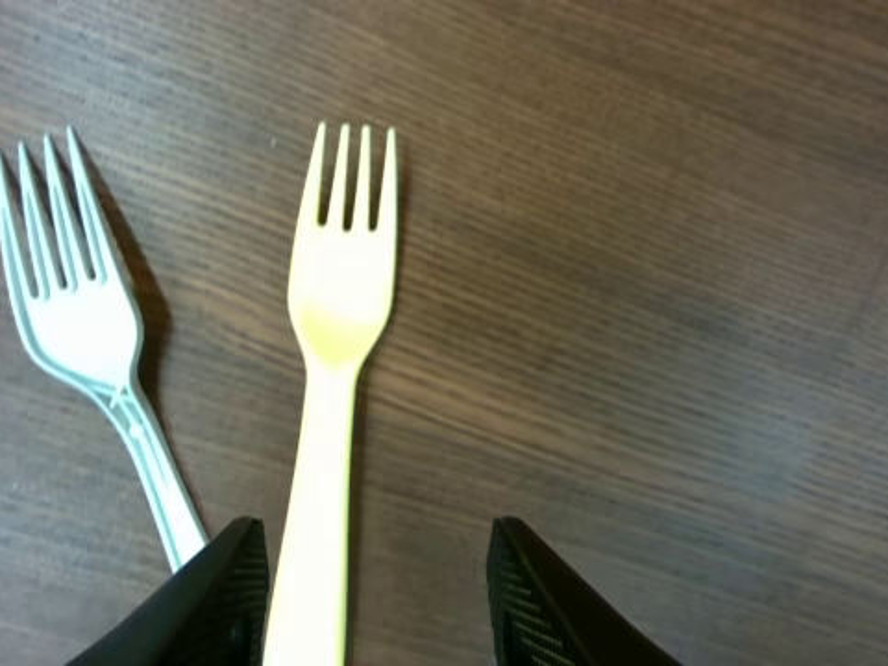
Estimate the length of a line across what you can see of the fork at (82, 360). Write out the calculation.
Real size ~ 2.3 cm
Endpoints: (47, 371), (141, 343)
Apparent size = sqrt((141 - 47)**2 + (371 - 343)**2) = 98 px
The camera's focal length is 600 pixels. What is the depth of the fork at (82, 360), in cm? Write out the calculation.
Distance = focal length * real size / apparent size = 600 * 2.3 / 98 = 14.1 cm
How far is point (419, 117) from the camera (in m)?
0.15
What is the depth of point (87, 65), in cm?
14.4
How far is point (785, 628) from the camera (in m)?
0.18
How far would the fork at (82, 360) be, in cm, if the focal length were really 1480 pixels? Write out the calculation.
Distance = focal length * real size / apparent size = 1480 * 2.3 / 98 = 34.7 cm
